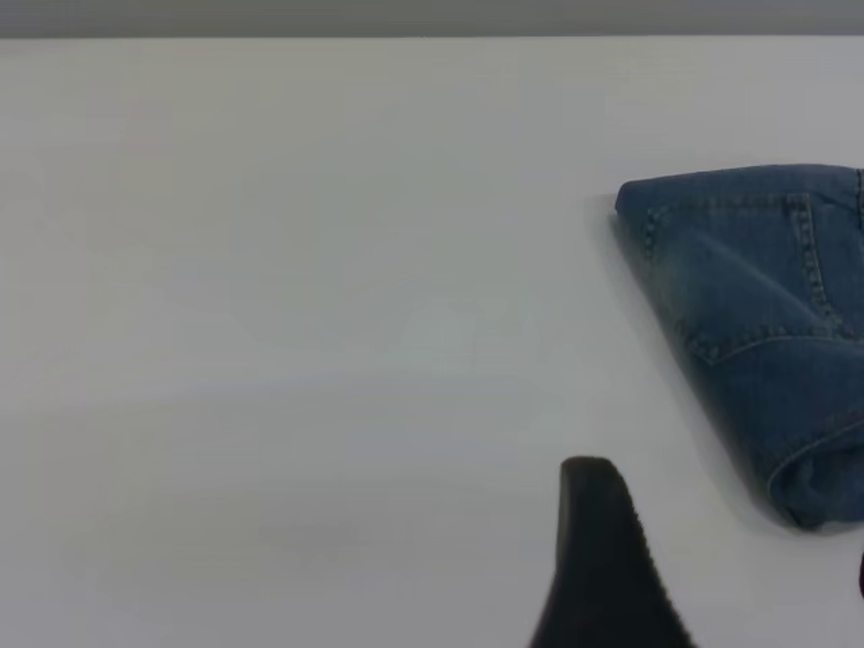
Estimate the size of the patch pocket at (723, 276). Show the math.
Physical span ~ 11.0 cm
Edges: (653, 293), (816, 255)
Span in the image = sqrt((816 - 653)**2 + (293 - 255)**2) = 167 px
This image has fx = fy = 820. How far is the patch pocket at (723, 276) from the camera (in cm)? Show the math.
Distance = focal length * physical span / span in the image = 820 * 11.0 / 167 = 54.0 cm
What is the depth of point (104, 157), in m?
0.61
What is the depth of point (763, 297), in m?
0.53
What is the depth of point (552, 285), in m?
0.58
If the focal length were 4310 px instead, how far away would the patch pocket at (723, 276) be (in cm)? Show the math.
Distance = focal length * physical span / span in the image = 4310 * 11.0 / 167 = 283.9 cm
